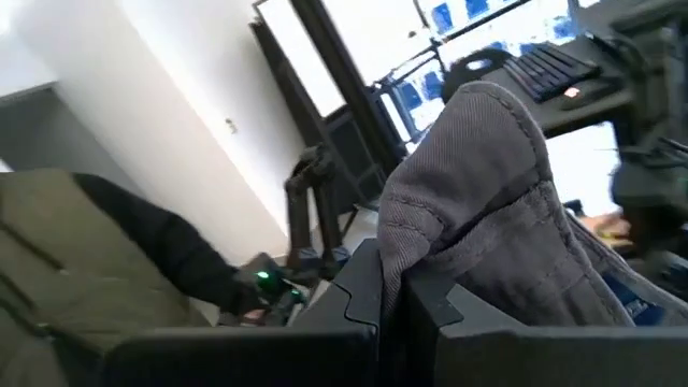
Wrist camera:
Q1. How far away from the viewer does pixel (x=650, y=45) sit in feet? Tell me briefly.
A1. Estimated at 1.4 ft.

Q2. How much distance lies between pixel (x=66, y=98) and pixel (x=585, y=76), point to point in feet? Tell me briefly.
A2. About 11.2 ft apart.

Q3. What's the distance to pixel (x=585, y=76) from the camera position in feet? Tell me briefly.
A3. Roughly 2.7 ft.

